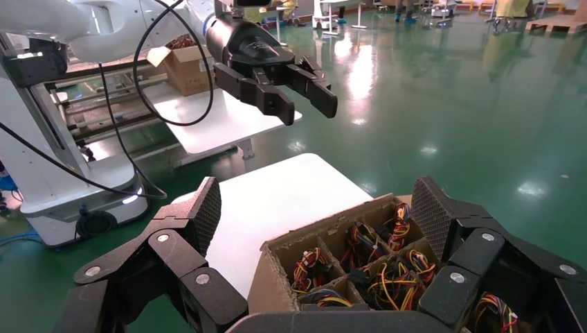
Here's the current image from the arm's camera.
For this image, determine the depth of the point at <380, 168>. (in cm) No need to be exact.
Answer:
203 centimeters.
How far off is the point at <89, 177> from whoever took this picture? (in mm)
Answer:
1689 millimeters.
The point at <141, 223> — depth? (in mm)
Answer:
1762 millimeters.
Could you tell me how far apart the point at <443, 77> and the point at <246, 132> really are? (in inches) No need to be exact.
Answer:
114 inches.
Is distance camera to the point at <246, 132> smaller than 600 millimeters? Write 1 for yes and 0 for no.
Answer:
0
